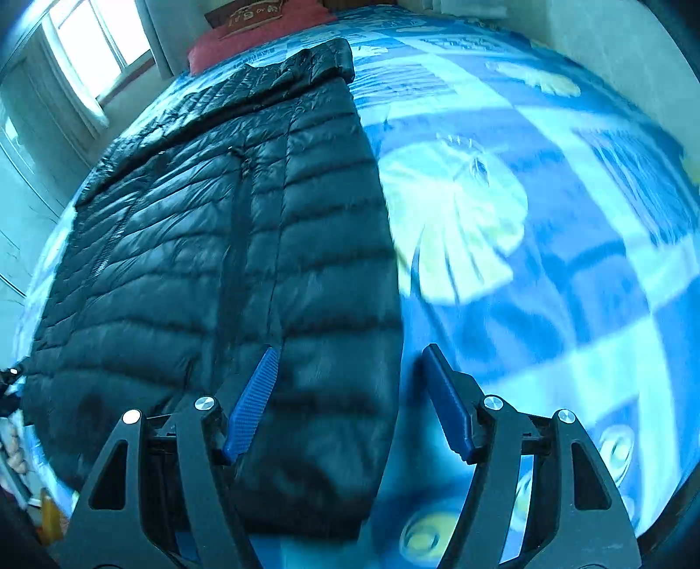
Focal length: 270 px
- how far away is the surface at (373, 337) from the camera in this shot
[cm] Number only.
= 11.2
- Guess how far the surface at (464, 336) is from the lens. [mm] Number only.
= 114
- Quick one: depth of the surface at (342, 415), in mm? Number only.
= 103
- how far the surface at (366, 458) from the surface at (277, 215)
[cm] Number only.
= 14.1
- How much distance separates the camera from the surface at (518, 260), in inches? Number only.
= 5.0
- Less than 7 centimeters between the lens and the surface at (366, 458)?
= nope
